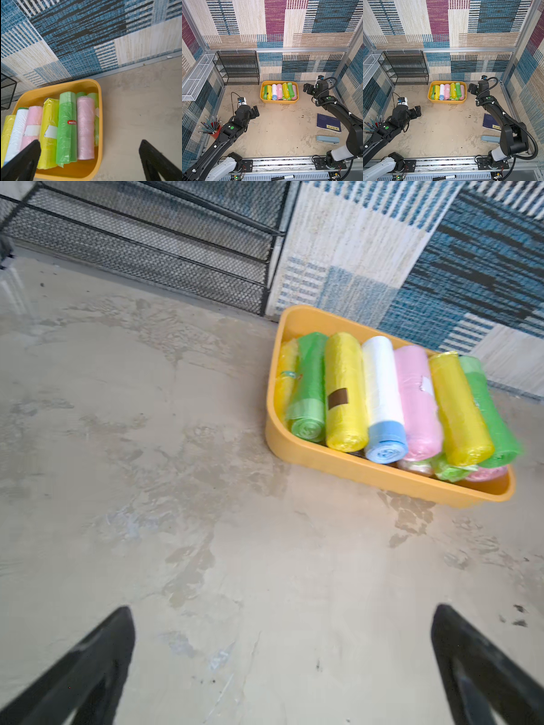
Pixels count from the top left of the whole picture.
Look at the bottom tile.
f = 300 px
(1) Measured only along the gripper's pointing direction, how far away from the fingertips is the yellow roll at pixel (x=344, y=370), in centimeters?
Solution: Moving straight along its axis, the tool tip reaches the level of the yellow roll at pixel (x=344, y=370) after 29 cm.
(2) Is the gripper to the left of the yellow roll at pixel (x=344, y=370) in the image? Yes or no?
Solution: yes
